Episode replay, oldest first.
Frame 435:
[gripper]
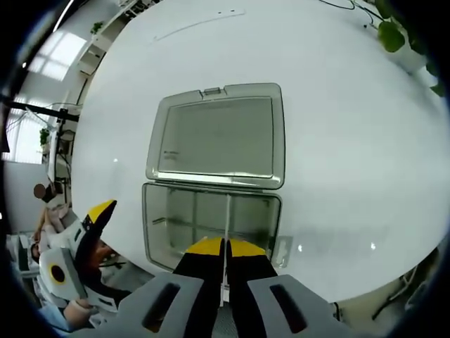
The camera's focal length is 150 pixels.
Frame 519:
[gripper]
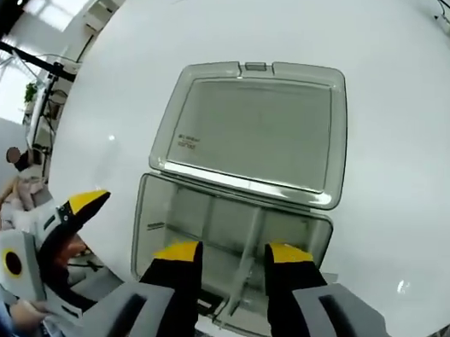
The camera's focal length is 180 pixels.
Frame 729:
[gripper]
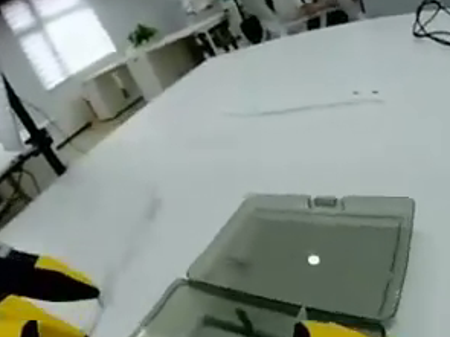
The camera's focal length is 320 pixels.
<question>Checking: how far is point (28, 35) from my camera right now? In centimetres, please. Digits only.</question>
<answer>400.0</answer>
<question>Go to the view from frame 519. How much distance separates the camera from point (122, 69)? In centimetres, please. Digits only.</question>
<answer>28.5</answer>
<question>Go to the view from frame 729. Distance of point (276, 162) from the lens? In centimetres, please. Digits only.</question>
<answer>41.5</answer>
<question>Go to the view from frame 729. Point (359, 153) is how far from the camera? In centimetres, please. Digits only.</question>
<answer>35.9</answer>
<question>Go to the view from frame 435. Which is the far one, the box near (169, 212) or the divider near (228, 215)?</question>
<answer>box</answer>
